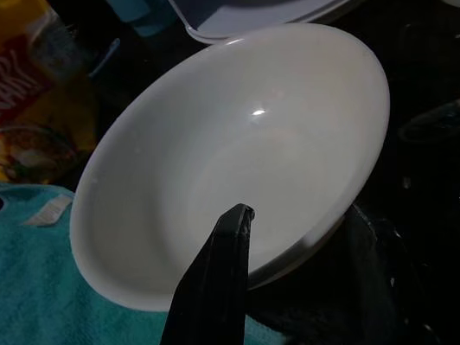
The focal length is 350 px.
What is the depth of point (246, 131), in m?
0.201
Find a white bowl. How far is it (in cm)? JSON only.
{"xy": [229, 160], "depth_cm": 19.5}
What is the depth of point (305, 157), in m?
0.173
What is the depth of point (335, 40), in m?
0.164
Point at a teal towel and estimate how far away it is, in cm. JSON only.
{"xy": [47, 324], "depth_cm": 18.3}
